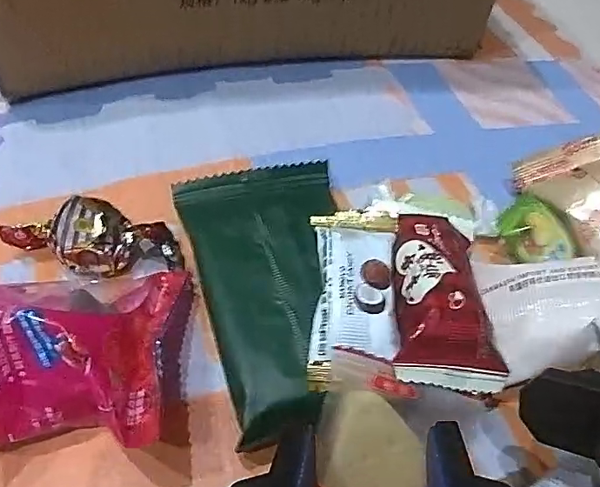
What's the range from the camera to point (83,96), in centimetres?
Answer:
The camera is 21.7 cm from point (83,96).
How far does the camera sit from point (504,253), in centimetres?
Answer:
Depth: 17.4 cm.
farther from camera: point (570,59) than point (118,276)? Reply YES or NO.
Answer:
YES.
